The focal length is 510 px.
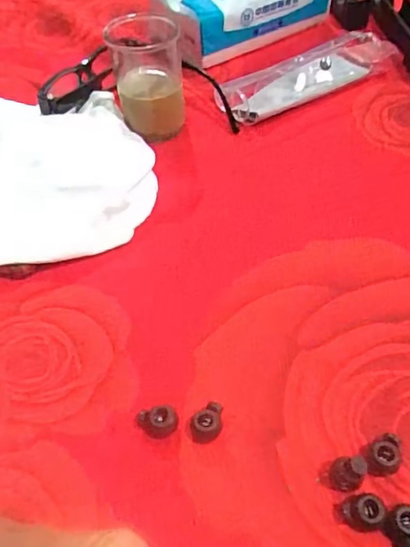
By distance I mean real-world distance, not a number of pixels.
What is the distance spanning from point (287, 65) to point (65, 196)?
9.09 inches

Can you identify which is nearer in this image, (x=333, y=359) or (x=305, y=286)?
(x=333, y=359)

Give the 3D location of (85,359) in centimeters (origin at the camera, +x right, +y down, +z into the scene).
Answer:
(-6.7, 4.9, 29.3)

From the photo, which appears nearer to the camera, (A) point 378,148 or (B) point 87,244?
(B) point 87,244

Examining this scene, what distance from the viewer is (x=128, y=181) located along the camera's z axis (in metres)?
0.348

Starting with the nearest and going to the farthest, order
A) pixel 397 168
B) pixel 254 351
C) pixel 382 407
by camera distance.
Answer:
pixel 382 407, pixel 254 351, pixel 397 168

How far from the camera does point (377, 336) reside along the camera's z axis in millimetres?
285

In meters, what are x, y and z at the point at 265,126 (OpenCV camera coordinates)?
(0.049, -0.119, 0.410)

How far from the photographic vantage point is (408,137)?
1.271 ft

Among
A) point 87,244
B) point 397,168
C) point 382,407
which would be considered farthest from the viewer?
point 397,168

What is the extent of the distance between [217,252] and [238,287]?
0.106ft

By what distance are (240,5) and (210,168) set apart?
0.161 meters

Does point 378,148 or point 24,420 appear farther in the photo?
point 378,148

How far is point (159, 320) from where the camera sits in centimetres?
30.6

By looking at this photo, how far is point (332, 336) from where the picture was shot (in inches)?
11.32

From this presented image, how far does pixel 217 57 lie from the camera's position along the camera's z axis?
464 millimetres

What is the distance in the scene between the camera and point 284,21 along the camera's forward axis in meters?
0.476

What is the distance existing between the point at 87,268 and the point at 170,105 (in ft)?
0.473

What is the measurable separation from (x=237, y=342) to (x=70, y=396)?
96mm

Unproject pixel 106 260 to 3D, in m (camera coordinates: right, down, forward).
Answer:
(-0.064, -0.009, 0.337)

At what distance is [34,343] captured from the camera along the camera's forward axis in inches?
11.84

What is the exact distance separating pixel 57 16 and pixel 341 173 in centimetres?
36.7

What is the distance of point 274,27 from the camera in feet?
1.551
